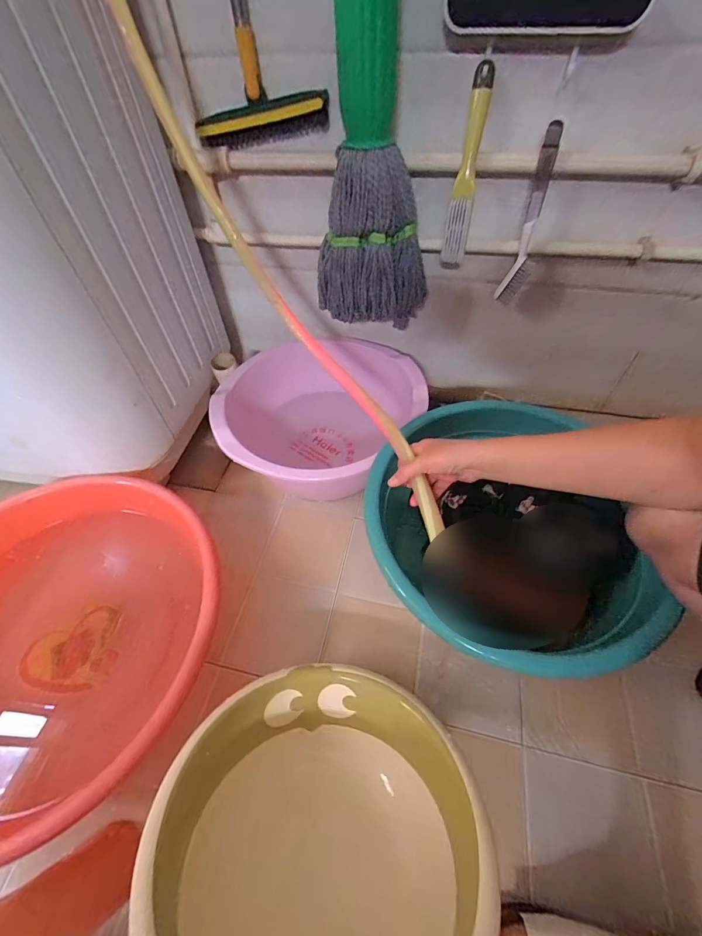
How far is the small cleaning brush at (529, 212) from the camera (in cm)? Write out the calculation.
Edge pixels: (562, 121), (506, 303)
Actual size across the view ≈ 30.2 cm
Size in the image = √((562 - 506)² + (303 - 121)²) = 190 px
Focal length ≈ 370 px
Distance = focal length · actual size / size in the image = 370 · 30.2 / 190 = 58.8 cm
